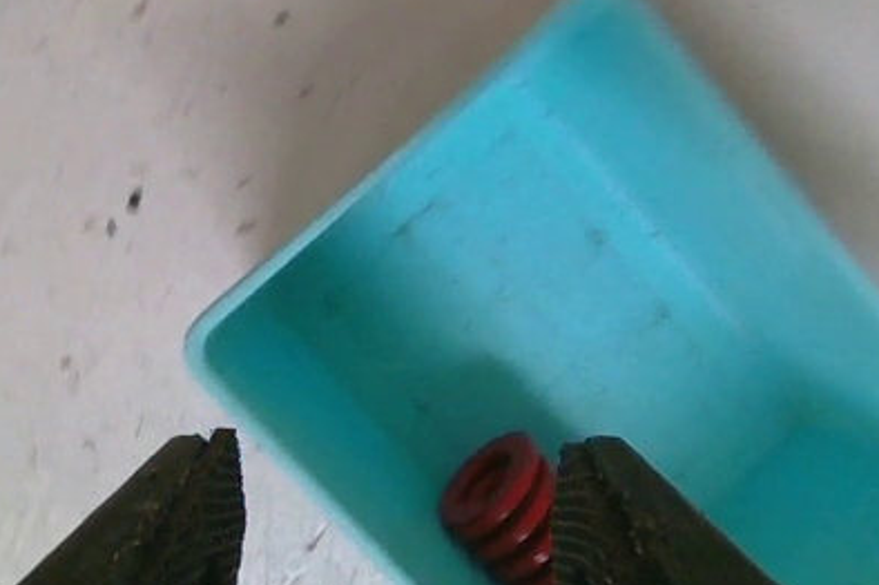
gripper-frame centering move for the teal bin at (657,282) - 2.6 in right; 2.1 in down
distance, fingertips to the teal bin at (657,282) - 6.1 in
